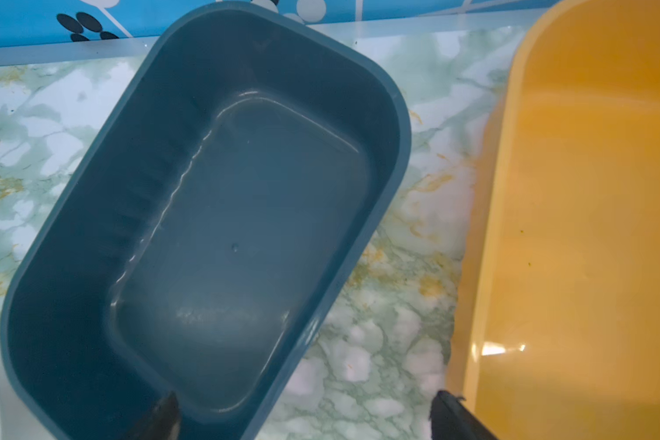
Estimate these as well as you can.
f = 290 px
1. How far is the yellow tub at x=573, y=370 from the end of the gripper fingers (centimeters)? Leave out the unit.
17.9
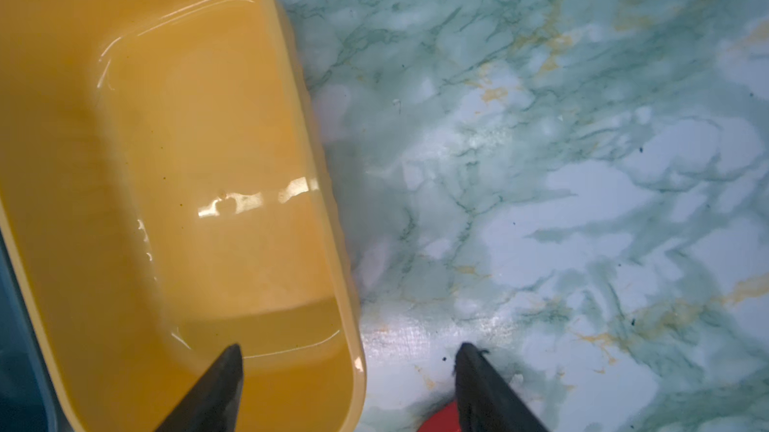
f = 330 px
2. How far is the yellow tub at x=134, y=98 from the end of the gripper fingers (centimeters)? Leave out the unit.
20.4
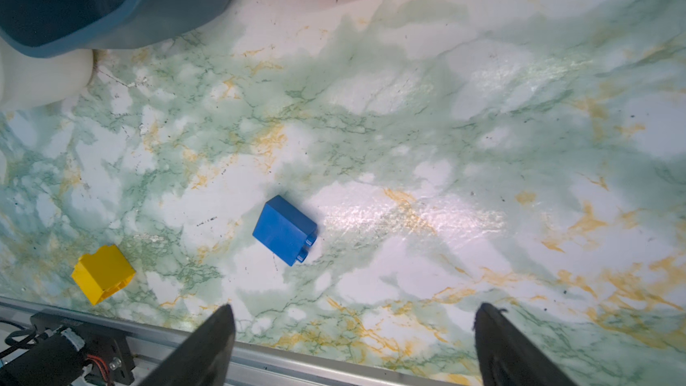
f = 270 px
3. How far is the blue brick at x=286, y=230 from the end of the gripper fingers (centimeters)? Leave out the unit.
11.1
